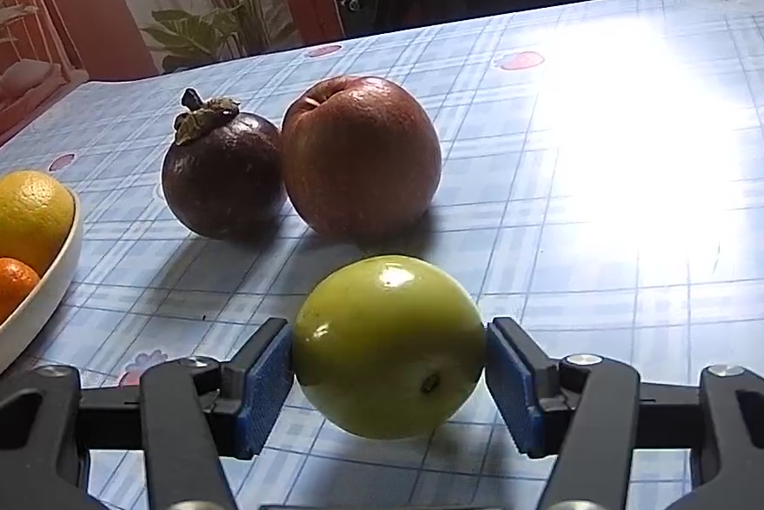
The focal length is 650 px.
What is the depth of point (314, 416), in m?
0.185
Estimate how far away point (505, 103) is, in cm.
31.7
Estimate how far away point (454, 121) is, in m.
0.317
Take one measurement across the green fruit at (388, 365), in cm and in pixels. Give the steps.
True size: about 3.9 cm
Edge pixels: (388, 256), (388, 438)
Size in the image = 438 - 256 = 182 px
